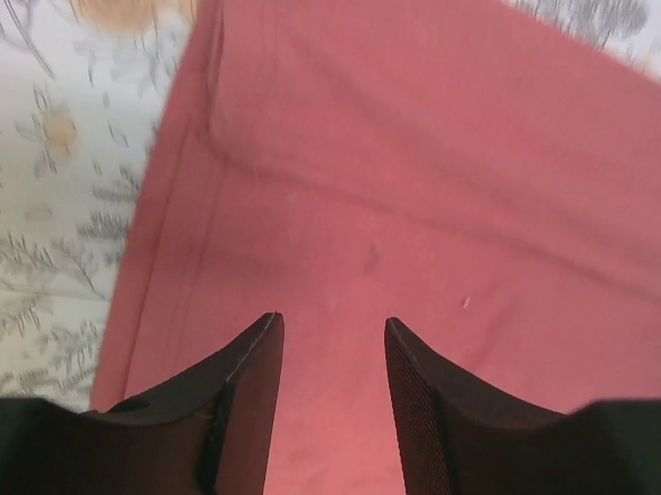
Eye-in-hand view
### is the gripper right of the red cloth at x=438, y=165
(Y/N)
N.

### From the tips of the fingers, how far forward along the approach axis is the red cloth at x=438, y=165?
104 mm.

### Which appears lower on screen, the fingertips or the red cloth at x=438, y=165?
The fingertips.

